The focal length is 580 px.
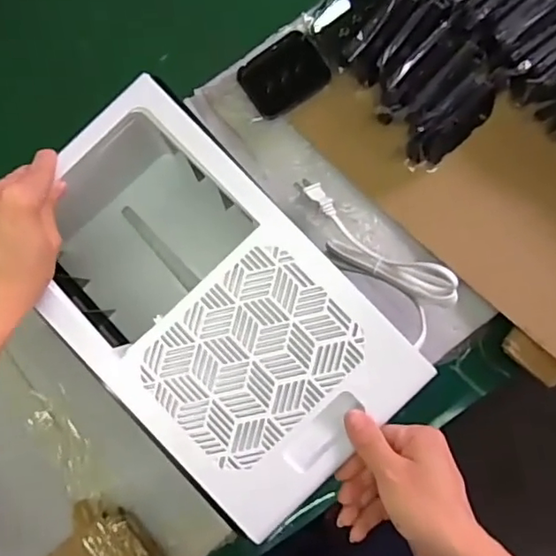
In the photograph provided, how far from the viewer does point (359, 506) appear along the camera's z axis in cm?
46.5

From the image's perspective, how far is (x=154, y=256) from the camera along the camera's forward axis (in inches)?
24.27

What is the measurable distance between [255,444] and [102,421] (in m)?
0.243

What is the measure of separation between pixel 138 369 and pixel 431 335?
32.8cm

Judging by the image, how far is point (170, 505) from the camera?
2.031ft

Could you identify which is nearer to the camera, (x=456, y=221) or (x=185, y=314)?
(x=185, y=314)

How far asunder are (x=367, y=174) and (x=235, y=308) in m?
0.287

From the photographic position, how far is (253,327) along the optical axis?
1.542ft

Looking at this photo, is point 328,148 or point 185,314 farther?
point 328,148

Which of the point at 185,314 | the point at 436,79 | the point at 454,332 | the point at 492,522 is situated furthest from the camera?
the point at 492,522

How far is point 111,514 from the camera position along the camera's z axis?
58.6 centimetres

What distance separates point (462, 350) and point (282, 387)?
0.834 feet

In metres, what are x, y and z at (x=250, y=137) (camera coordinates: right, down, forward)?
(-0.030, -0.150, 0.629)

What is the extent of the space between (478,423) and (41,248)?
1.416 m

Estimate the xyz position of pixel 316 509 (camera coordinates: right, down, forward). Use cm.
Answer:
(4.0, 24.3, 60.7)

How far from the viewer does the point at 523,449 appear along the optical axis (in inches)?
59.87

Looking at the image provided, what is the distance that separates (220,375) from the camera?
0.465 metres

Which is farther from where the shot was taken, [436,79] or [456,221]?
[456,221]

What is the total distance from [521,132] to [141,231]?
0.417 meters

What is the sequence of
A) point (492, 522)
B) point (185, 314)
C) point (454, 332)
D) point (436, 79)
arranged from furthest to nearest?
point (492, 522)
point (454, 332)
point (436, 79)
point (185, 314)

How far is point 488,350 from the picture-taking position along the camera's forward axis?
0.631 metres

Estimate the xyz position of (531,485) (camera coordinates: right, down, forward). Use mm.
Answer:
(642, 528, 1500)

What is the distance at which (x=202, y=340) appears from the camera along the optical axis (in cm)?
46.8
